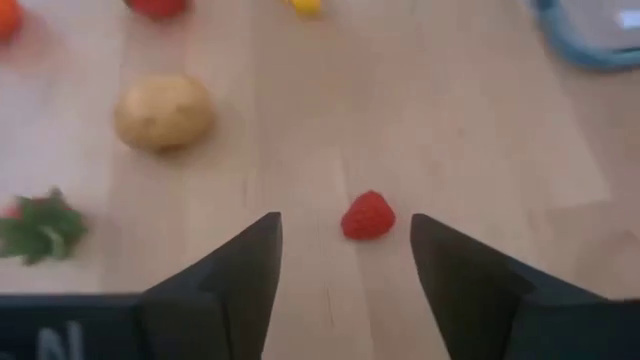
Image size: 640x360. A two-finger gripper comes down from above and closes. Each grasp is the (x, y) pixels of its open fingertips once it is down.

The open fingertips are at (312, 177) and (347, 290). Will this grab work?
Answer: No

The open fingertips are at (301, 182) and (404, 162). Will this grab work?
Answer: No

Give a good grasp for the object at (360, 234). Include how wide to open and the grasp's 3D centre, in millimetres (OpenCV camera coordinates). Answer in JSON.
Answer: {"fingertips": [[326, 204], [413, 227]], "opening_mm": 48, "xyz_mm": [27, 20, 174]}

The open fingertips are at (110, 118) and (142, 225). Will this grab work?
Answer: No

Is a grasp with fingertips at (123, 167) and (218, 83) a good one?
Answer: Yes

